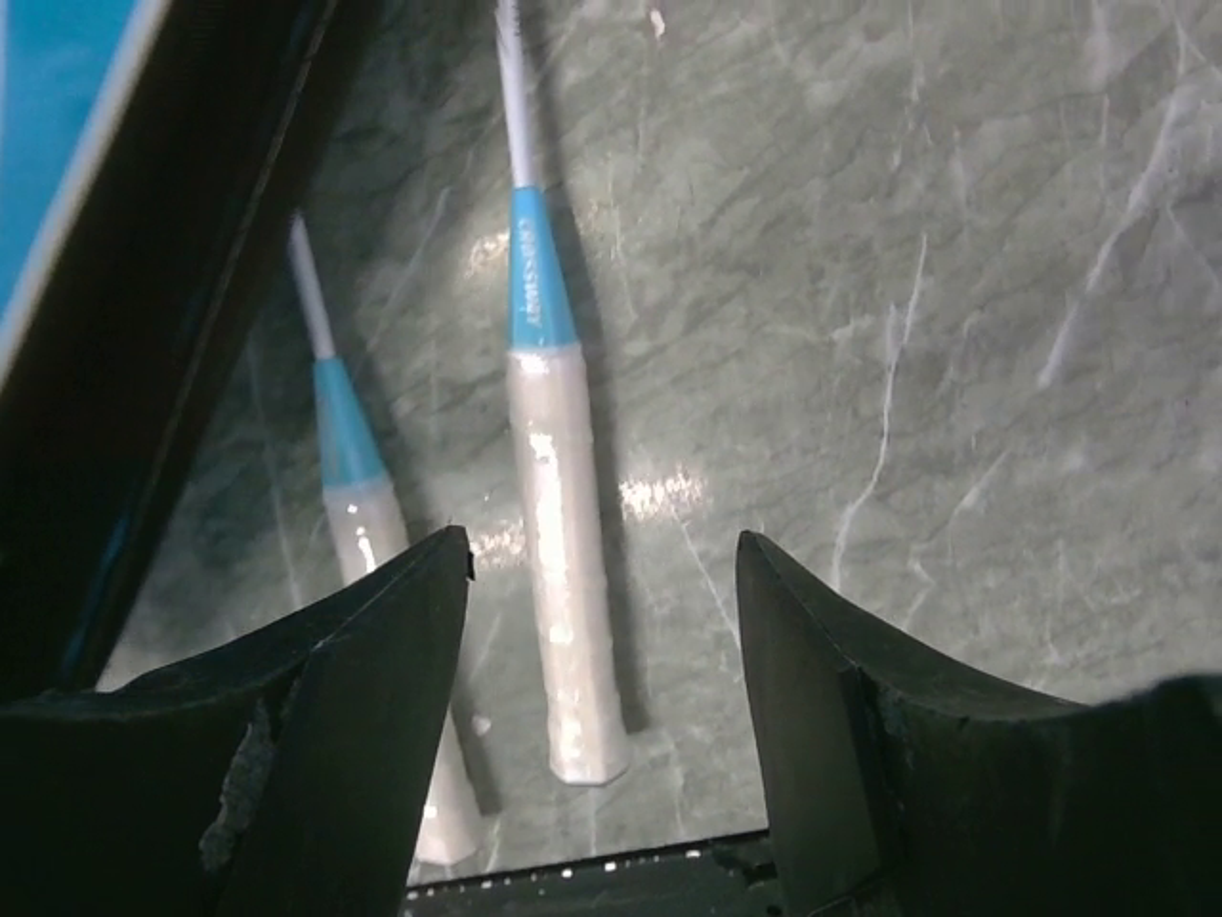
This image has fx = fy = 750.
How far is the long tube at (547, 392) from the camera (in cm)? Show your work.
Actual span ≈ 2.5 cm
Edges: (509, 397), (587, 388)
Apparent span = √((587 - 509)² + (397 - 388)²) = 79 px
Distance from the camera = focal length · actual span / apparent span = 750 · 2.5 / 79 = 23.7 cm
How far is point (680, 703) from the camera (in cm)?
28.6
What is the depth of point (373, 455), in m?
0.267
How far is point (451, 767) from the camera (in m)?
0.299
